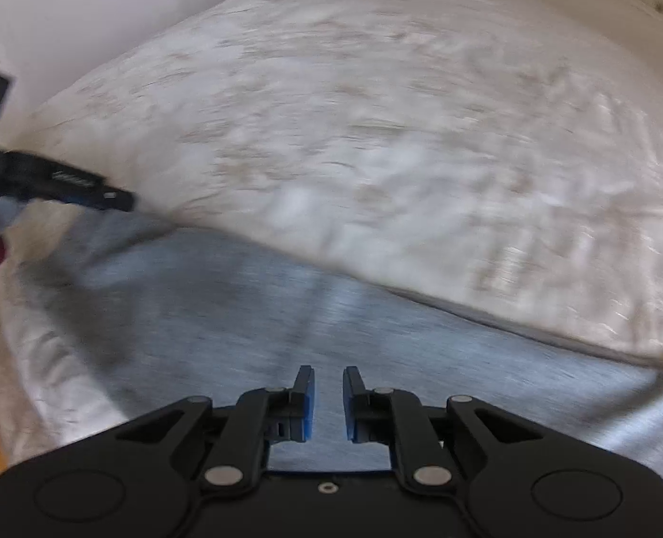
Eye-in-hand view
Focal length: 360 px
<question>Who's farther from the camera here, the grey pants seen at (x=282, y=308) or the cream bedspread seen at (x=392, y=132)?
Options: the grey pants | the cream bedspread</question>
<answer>the cream bedspread</answer>
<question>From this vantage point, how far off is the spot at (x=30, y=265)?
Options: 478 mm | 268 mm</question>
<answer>268 mm</answer>
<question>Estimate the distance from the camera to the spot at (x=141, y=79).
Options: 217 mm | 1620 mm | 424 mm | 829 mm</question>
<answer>424 mm</answer>
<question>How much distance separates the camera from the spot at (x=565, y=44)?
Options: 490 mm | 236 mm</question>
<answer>490 mm</answer>
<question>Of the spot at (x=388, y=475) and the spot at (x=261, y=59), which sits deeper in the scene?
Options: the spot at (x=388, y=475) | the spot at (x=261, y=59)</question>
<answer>the spot at (x=261, y=59)</answer>
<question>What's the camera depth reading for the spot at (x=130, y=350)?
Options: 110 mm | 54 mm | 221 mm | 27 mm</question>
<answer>221 mm</answer>
